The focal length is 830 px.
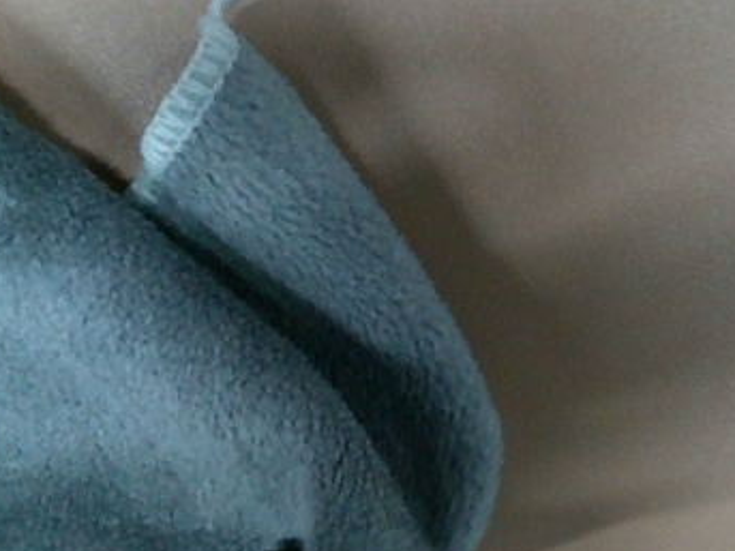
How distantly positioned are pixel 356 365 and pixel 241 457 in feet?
0.084

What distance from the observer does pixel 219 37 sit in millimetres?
137

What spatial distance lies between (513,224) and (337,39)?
43mm

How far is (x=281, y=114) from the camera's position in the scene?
0.133m

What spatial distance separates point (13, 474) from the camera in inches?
6.50

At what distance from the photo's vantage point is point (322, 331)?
13.9cm

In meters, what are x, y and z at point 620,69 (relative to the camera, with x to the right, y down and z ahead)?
(0.041, -0.033, 0.133)

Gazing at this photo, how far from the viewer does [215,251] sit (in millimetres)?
140

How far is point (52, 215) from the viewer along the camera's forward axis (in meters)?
0.141

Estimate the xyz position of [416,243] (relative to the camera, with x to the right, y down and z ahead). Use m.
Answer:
(0.009, -0.006, 0.150)

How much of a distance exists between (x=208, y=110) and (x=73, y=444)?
71mm

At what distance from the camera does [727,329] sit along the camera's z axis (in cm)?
14.6

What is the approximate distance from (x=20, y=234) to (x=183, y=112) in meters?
0.036

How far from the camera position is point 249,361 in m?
0.138

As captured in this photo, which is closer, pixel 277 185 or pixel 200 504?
pixel 277 185

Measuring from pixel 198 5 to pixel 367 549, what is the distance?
9.4cm

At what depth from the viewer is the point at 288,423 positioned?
0.443 feet

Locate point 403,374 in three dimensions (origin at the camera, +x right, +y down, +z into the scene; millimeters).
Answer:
(6, 16, 136)

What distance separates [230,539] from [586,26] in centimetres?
10.9
